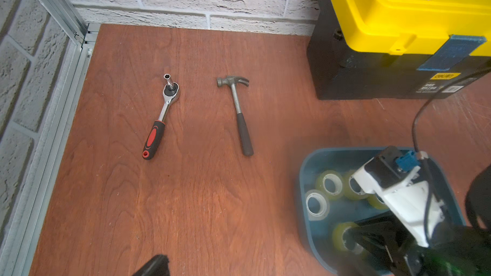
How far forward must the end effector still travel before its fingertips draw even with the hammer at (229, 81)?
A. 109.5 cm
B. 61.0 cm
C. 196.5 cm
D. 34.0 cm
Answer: D
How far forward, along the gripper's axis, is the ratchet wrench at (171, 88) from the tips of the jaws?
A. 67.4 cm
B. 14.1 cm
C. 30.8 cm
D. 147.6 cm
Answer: C
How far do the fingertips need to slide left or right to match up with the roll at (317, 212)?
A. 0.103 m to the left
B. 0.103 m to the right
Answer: B
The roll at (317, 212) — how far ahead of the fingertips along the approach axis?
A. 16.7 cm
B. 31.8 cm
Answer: A
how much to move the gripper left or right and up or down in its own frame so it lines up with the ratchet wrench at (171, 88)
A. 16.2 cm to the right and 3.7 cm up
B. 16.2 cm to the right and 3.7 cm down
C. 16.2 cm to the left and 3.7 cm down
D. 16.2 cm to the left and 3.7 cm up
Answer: D
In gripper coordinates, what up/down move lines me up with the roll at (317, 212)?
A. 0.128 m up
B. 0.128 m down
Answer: B
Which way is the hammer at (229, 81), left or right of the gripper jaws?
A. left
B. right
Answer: A
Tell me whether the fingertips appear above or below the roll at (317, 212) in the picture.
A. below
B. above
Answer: A
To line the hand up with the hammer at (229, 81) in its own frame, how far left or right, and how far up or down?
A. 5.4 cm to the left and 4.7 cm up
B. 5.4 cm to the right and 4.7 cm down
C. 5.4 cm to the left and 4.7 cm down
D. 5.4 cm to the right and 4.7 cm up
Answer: A
